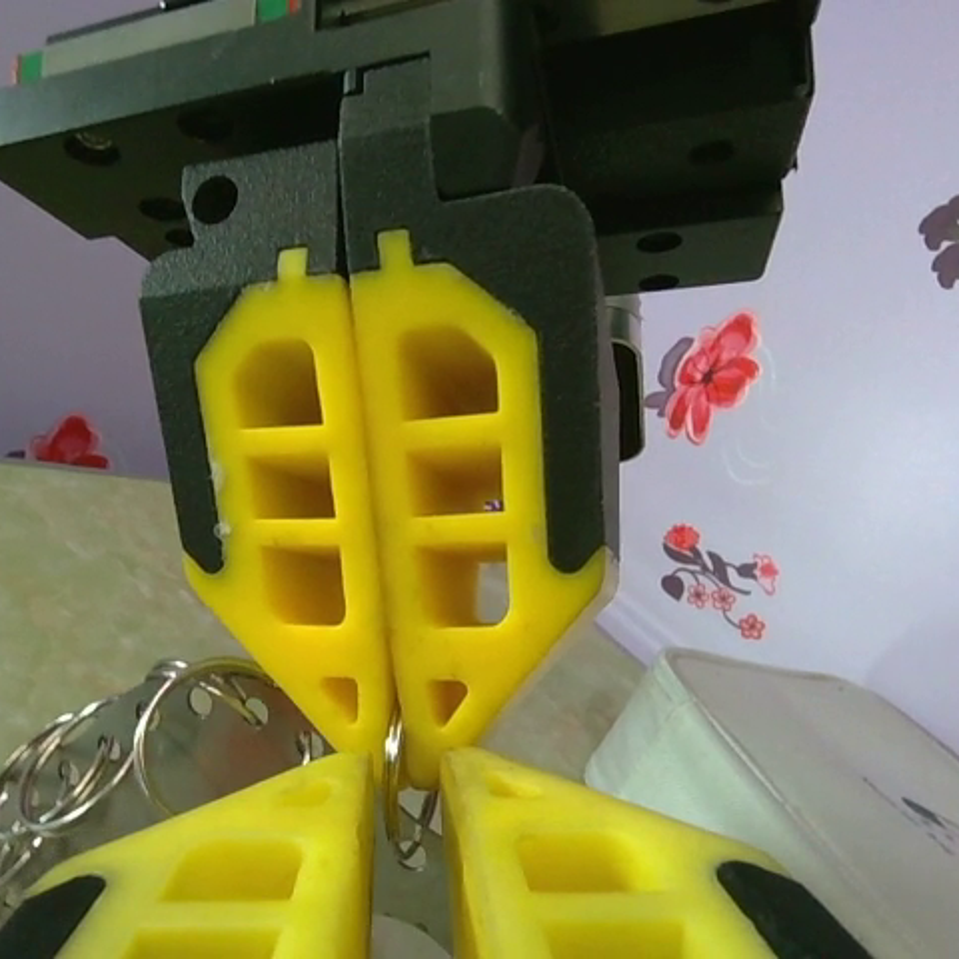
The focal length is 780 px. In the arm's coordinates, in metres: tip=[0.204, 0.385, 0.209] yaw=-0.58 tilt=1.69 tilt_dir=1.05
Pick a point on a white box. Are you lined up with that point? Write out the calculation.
White box: pixel (804, 768)
Where the gripper would land if lowered straight down: (409, 785)
Offset right in the picture ≈ 0.269 m
Offset up in the picture ≈ 0.260 m
Picture right, in the arm's axes = (cos(yaw), sin(yaw)) = (cos(-0.58), sin(-0.58)) = (0.836, -0.548)
Picture up, in the arm's axes = (-sin(yaw), cos(yaw)) = (0.548, 0.836)
Move = offset right × picture right + offset up × picture up = 0.269 × (0.836, -0.548) + 0.260 × (0.548, 0.836) = (0.367, 0.070) m
Target = tip + move = (0.204, 0.385) + (0.367, 0.070) = (0.571, 0.455) m
Length of the move = √(0.367² + 0.070²) = 0.374 m
Lined up (within 0.02 m)? 0.374 ≥ 0.02, so no
